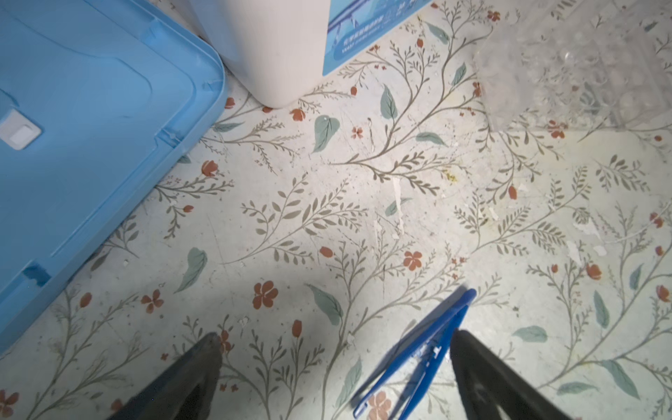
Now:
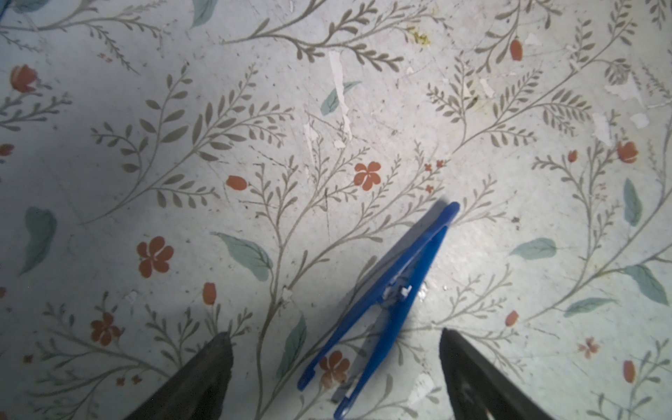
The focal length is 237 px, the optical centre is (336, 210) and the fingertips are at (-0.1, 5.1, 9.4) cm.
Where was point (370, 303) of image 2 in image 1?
[409, 356]
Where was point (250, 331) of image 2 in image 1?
[321, 363]
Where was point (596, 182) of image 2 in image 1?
[573, 290]
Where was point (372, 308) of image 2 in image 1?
[410, 360]
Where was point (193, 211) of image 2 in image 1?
[295, 266]
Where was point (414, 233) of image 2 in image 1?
[443, 307]
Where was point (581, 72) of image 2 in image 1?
[556, 212]
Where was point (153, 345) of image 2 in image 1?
[251, 362]
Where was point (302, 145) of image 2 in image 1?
[371, 233]
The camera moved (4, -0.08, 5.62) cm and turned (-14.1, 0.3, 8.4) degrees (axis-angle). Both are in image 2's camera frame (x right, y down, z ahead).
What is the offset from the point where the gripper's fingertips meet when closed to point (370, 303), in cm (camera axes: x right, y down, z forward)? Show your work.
In image 1: (409, 356)
Lens distortion: small
Corrected for the turn = (409, 356) rotated by (14.1, -0.3, -8.4) degrees = (415, 275)
Parallax in x = 415 - 370 = 45 px
Pixels from centre = 415 - 336 = 79 px
Depth = (focal length × move right - pixels from centre × move ahead) / parallax = (237 × 4 - 79 × 5.62) / 45 = (948 - 443.98) / 45 = 504.02 / 45 = 11.2 cm
Right of the camera ≈ 1.6 cm
Down from the camera ≈ 4.1 cm
Offset = (right, down, depth) - fingertips = (1.6, 4.1, 11.2) - (-0.1, 5.1, 9.4) = (1.7, -1.0, 1.8) cm
If I closed now, would that point be between the fingertips? no
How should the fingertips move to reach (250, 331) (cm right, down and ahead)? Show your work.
In image 1: (321, 363)
Lens distortion: small
Corrected for the turn = (321, 363) rotated by (14.1, -0.3, -8.4) degrees = (338, 291)
Parallax in x = 338 - 250 = 88 px
Pixels from centre = 338 - 336 = 2 px
Depth = (focal length × move right - pixels from centre × move ahead) / parallax = (237 × 4 - 2 × 5.62) / 88 = (948 - 11.24) / 88 = 936.76 / 88 = 10.6 cm
Right of the camera ≈ -3.9 cm
Down from the camera ≈ 5.1 cm
Offset = (right, down, depth) - fingertips = (-3.9, 5.1, 10.6) - (-0.1, 5.1, 9.4) = (-3.8, 0.0, 1.2) cm
If I closed now, would that point be between the fingertips? maybe
